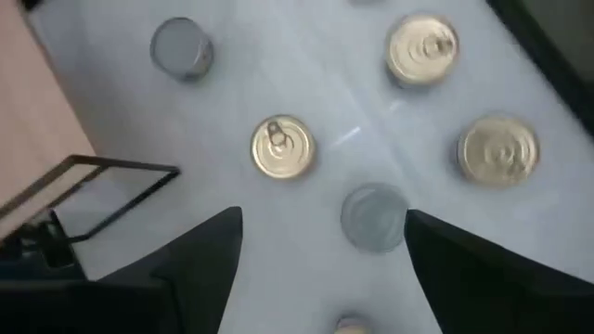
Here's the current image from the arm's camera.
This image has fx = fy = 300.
1. Judging by the photo, are the gripper fingertips left of the silver-lidded tin at (182, 52) or right of it?
right
2. To bring the silver-lidded tin at (182, 52) to the silver lid at (497, 144), should the robot move it toward the left or the right side of the image?
right
3. Say the robot moves its gripper 200 mm forward in the direction it's pointing. Would the fingertips end up past where they'd be level with the silver-lidded tin at (182, 52)? (yes/no)
no
4. Which direction on screen, down or up, brings the silver-lidded tin at (182, 52) to the silver lid at (497, 144)?
down
5. do the fingertips undershoot the silver lid at (497, 144) when the gripper goes 150 mm forward? (yes/no)
yes
